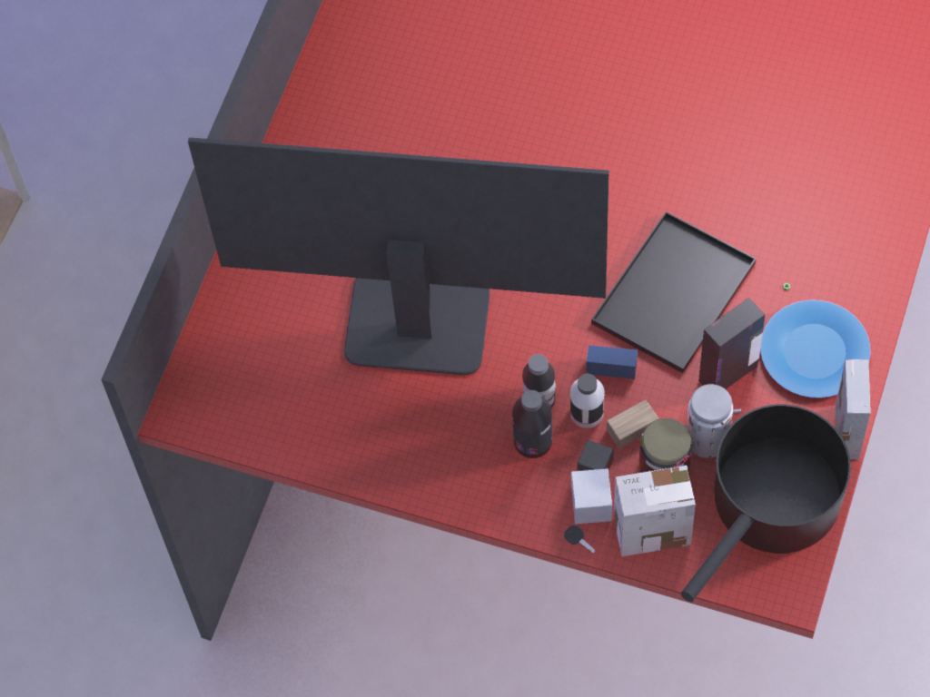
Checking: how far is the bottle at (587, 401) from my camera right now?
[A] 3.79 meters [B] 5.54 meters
A
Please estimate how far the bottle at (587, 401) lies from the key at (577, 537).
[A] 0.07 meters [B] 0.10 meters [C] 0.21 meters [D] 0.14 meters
C
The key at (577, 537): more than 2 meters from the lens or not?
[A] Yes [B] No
A
